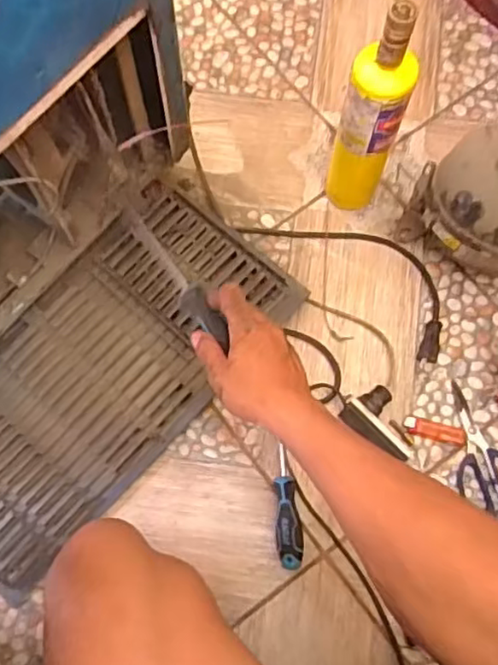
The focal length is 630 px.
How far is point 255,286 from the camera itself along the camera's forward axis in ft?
2.847

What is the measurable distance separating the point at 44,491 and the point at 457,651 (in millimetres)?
575

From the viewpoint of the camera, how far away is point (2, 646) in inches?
29.50

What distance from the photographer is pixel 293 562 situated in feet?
2.509

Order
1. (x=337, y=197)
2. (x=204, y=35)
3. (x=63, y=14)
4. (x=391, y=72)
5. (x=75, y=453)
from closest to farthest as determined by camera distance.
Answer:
(x=63, y=14) → (x=391, y=72) → (x=75, y=453) → (x=337, y=197) → (x=204, y=35)

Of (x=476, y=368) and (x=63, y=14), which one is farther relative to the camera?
(x=476, y=368)

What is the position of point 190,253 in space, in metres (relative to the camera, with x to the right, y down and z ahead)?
(-0.082, -0.108, 0.885)

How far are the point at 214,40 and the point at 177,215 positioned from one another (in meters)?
0.327

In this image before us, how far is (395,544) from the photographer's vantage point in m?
0.410

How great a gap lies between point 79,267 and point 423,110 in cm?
57.6

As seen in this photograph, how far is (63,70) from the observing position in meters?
0.566

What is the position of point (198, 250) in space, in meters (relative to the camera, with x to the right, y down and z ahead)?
(-0.071, -0.113, 0.887)

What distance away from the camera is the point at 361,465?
0.452 meters

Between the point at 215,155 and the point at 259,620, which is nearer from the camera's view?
the point at 259,620

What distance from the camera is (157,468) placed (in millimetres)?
820

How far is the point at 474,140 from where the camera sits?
78.1cm

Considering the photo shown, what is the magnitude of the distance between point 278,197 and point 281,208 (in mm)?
19

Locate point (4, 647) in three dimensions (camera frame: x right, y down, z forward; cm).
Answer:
(-30.3, 39.1, 74.9)

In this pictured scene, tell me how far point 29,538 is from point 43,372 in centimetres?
21.7

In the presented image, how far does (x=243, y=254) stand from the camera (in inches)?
34.84

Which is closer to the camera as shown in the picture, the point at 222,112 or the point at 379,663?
the point at 379,663

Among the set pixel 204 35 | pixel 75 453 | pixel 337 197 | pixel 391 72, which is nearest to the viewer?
pixel 391 72

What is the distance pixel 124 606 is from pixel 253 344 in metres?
0.260
